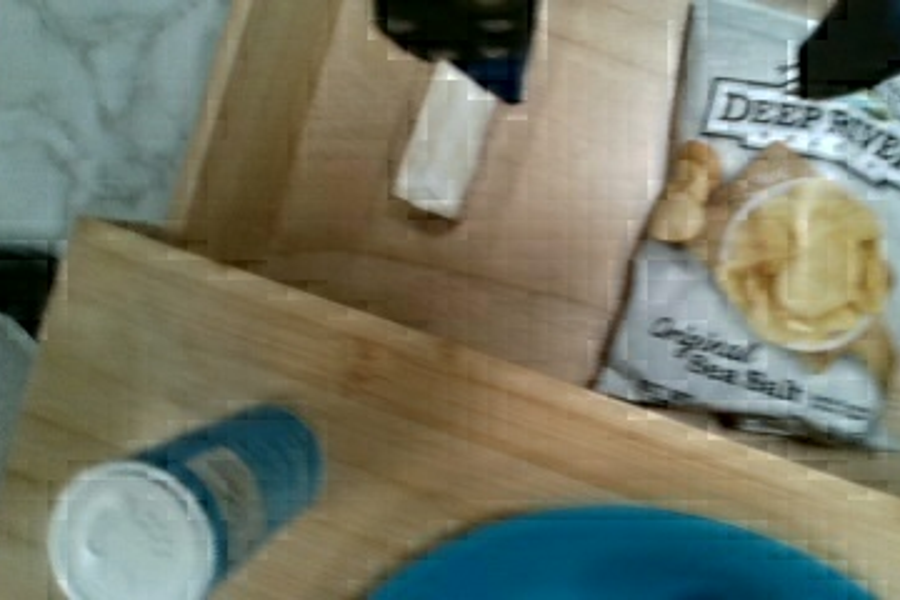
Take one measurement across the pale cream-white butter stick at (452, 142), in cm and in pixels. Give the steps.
True size ≈ 3.1 cm
Endpoints: (416, 129), (481, 153)
Apparent size = √((481 - 416)² + (153 - 129)²) = 69 px
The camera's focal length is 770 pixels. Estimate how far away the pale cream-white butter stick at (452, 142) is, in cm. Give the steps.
Distance from the camera = focal length · true size / apparent size = 770 · 3.1 / 69 = 34.6 cm
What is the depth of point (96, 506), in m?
0.20
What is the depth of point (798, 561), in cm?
23.6
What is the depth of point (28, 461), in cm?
28.4
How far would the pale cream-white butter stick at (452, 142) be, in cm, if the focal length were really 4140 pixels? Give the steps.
Distance from the camera = focal length · true size / apparent size = 4140 · 3.1 / 69 = 186.0 cm
